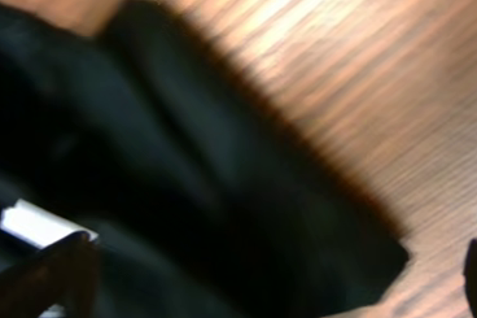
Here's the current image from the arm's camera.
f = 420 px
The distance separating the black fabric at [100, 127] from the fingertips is 5.3 in.
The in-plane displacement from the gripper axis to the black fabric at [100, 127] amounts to 3.3 in left and 0.8 in down.
